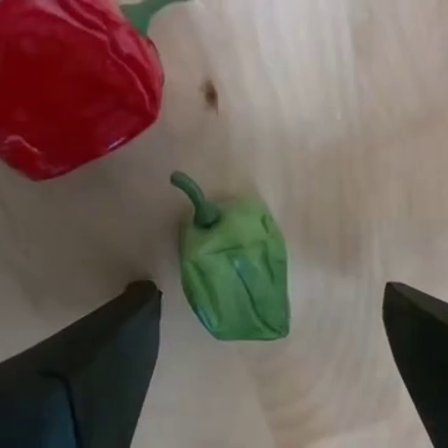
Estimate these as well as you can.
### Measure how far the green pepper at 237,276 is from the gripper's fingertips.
3 cm.

